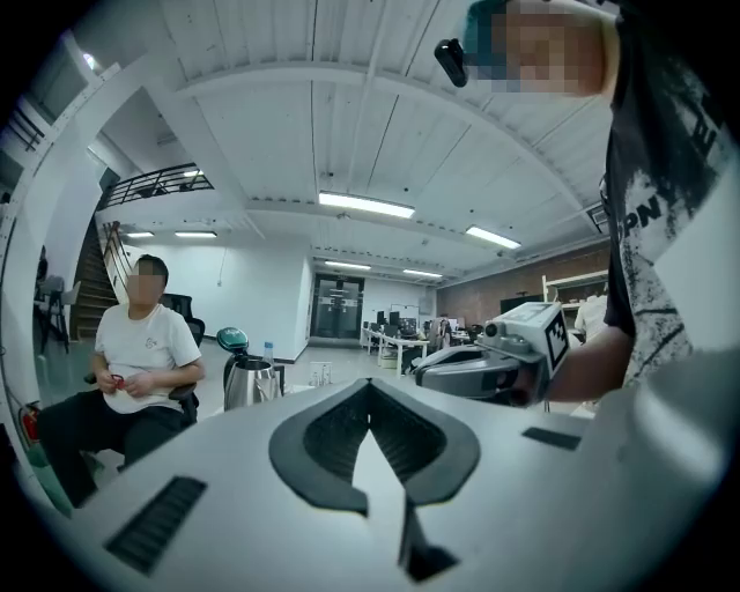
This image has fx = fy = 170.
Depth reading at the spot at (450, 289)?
588 centimeters
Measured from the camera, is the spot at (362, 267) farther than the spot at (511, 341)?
Yes
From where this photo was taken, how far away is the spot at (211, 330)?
310 centimeters
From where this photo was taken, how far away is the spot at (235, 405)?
30 centimeters
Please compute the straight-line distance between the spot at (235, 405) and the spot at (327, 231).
374 centimeters
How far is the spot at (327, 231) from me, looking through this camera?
361 centimeters
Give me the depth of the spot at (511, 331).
18 centimeters
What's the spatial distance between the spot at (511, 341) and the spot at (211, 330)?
480 centimeters
